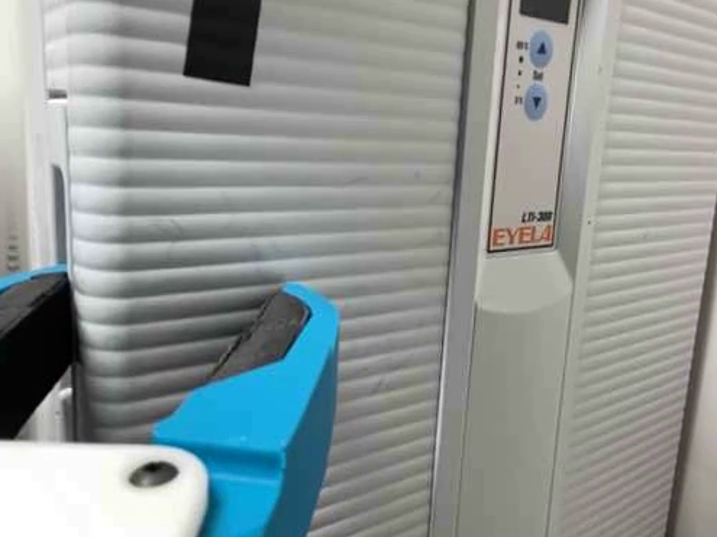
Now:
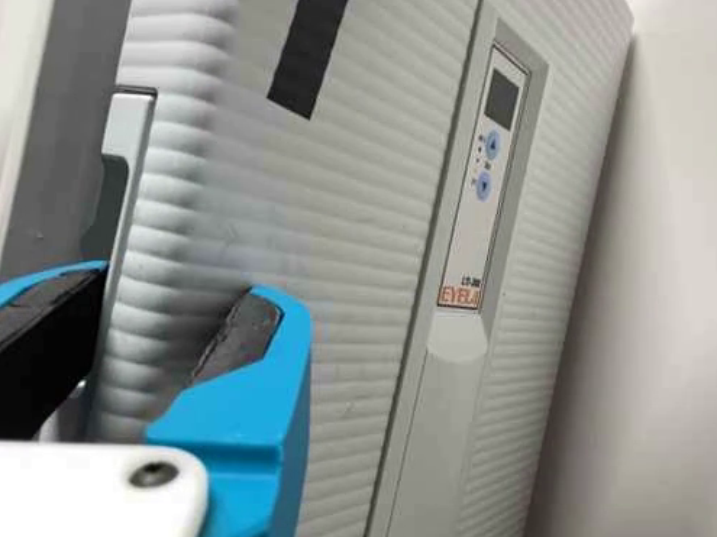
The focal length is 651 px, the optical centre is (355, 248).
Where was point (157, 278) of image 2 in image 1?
moved
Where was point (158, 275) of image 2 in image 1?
moved
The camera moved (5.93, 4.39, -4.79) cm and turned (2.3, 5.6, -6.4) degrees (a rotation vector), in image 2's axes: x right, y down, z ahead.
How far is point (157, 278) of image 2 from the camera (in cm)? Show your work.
In image 1: it moved, so can't triangulate
Depth by eye ≈ 11.5 cm
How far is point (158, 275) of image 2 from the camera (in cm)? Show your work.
In image 1: it moved, so can't triangulate
Depth by eye ≈ 11.5 cm
